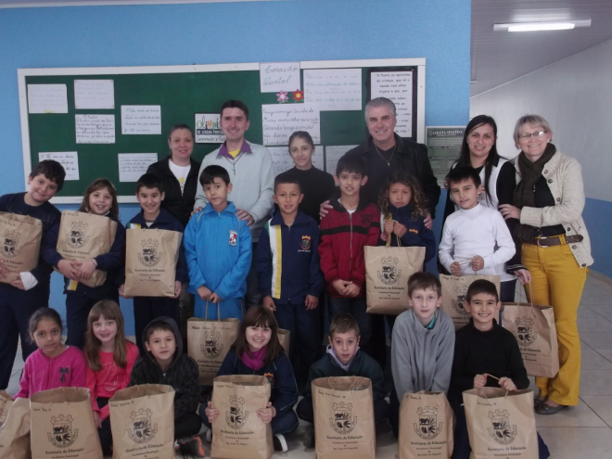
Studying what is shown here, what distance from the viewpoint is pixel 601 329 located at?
4.29 m

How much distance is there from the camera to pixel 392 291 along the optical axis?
8.42 ft

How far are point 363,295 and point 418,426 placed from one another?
804mm

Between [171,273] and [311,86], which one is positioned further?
[311,86]

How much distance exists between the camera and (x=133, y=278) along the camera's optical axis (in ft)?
8.63

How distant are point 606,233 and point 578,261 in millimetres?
4097

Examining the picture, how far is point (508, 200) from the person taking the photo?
9.05 ft

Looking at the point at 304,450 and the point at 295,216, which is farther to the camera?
the point at 295,216

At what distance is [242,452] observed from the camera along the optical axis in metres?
2.22

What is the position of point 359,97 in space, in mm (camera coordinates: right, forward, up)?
(364, 3542, 900)

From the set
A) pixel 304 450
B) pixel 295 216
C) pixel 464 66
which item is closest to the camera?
pixel 304 450

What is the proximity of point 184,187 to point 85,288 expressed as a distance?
34.2 inches

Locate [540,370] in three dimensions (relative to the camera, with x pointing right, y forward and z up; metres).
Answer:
(1.15, 2.54, -0.69)

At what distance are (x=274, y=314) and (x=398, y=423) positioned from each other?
868 mm

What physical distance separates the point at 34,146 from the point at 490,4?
13.0 ft

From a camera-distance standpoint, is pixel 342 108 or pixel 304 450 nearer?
pixel 304 450

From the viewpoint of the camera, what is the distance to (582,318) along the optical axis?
462cm

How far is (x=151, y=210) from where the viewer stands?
2.85m

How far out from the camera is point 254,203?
10.6ft

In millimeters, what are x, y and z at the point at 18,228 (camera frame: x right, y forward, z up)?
(-1447, 2582, 5)

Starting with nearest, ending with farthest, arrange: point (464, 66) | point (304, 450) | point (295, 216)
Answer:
point (304, 450) < point (295, 216) < point (464, 66)

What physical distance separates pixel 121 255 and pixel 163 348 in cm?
60

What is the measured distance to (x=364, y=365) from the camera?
2465mm
